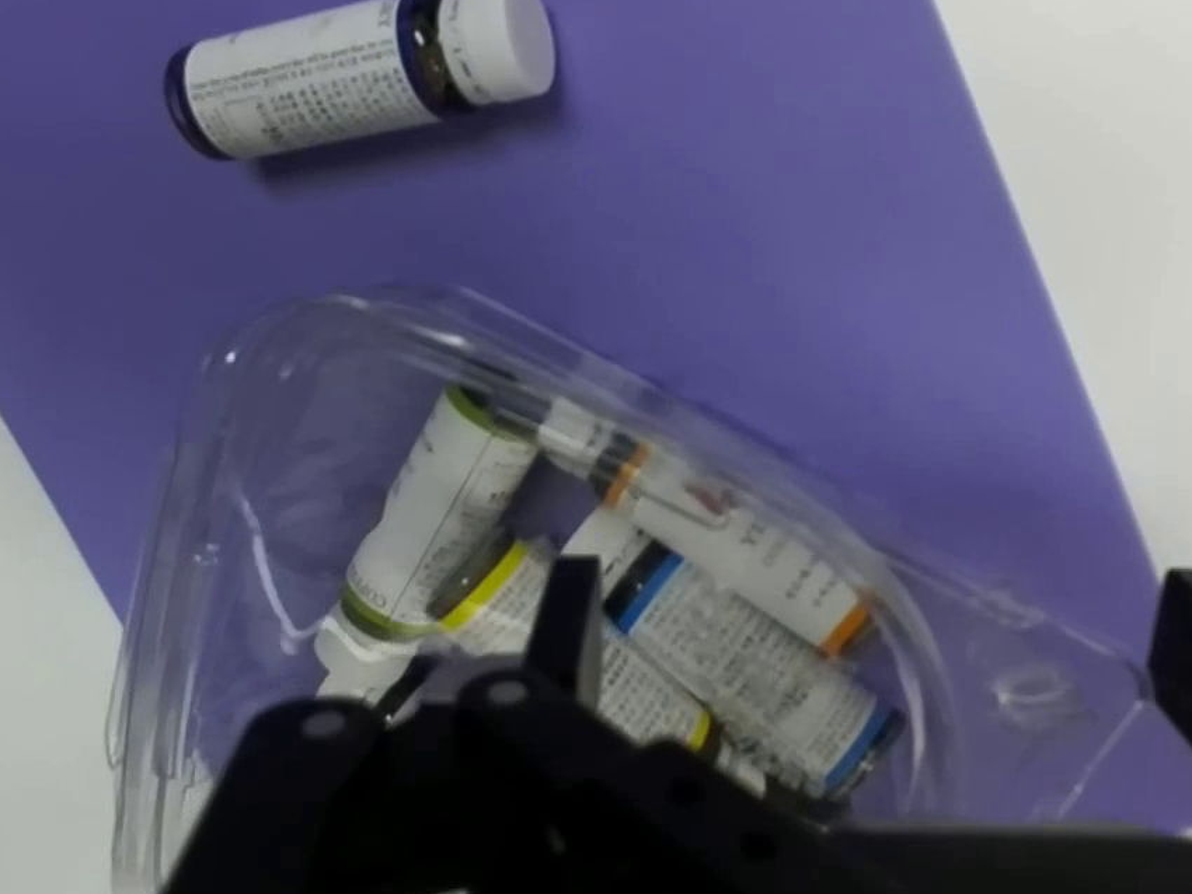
Sweeping a sheet leftward across the whole view, which ends up covered first: the bottle located at (812, 723) or the vial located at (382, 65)?
=> the bottle
If a horizontal line swept up the image from its bottom edge, which would it touch first, the vial or the bottle located at (812, 723)?
=> the bottle
Answer true or false: the bottle located at (812, 723) is to the right of the vial.
=> true
A graduated filter darkens the photo progressively toward its top edge. Which of the bottle located at (812, 723) or the vial gets darkened more?
=> the vial
